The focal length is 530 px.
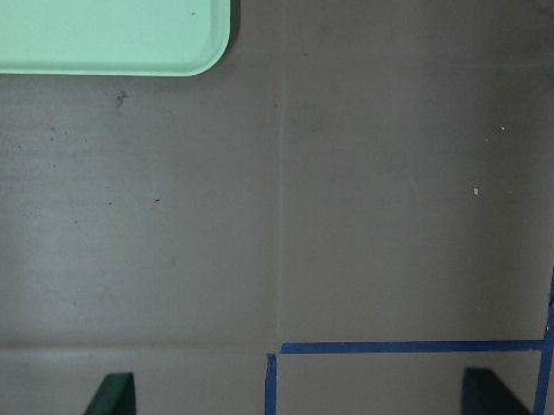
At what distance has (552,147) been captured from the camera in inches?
16.76

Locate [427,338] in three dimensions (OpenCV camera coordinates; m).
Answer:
(0.127, 0.111, 0.463)

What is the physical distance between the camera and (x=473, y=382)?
142mm

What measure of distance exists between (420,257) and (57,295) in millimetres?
298

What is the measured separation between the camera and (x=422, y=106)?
0.41 metres

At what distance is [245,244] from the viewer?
16.98 inches

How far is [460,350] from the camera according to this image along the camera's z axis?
46.8 centimetres

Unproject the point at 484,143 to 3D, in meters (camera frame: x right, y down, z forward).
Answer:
(0.162, -0.050, 0.421)

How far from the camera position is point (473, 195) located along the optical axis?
432 mm

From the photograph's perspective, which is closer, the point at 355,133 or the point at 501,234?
the point at 355,133

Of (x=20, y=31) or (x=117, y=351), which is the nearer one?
(x=20, y=31)

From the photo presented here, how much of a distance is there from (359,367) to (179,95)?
27.2 cm

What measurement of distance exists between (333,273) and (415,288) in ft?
0.23

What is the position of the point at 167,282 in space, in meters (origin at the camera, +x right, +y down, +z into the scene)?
(-0.090, 0.061, 0.436)

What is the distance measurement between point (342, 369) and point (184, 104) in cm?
25.9

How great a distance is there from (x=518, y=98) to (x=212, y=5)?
243mm

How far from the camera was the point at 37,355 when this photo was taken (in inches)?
17.64

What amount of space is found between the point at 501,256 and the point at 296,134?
0.649ft

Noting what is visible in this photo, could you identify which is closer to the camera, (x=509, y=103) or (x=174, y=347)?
(x=509, y=103)

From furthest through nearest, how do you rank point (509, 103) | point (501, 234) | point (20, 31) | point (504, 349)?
point (504, 349) > point (501, 234) > point (509, 103) > point (20, 31)

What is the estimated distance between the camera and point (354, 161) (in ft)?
1.37

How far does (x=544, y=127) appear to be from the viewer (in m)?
0.42

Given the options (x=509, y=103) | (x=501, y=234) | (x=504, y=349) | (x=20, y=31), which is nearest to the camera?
(x=20, y=31)
